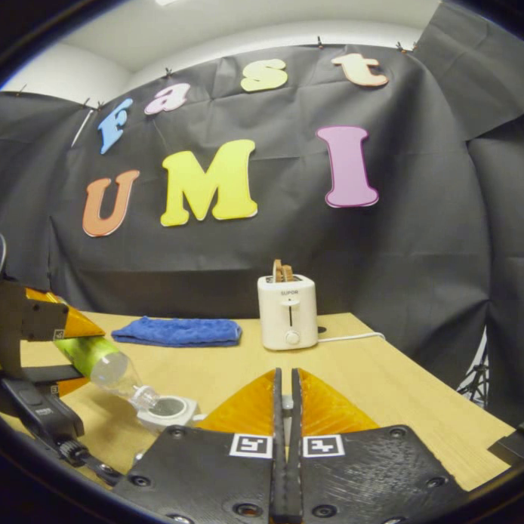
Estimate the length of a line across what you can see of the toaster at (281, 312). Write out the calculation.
Physical size ≈ 12.3 cm
Endpoints: (260, 314), (316, 310)
Apparent size = √((316 − 260)² + (314 − 310)²) = 56 px
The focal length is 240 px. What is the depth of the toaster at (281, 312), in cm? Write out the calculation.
Distance from the camera = focal length × physical size / apparent size = 240 × 12.3 / 56 = 52.7 cm
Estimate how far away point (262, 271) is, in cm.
73.6
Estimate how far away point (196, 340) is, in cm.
52.7
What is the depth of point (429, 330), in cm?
64.7
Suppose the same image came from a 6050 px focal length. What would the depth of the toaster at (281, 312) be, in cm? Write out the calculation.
Distance from the camera = focal length × physical size / apparent size = 6050 × 12.3 / 56 = 1328.8 cm
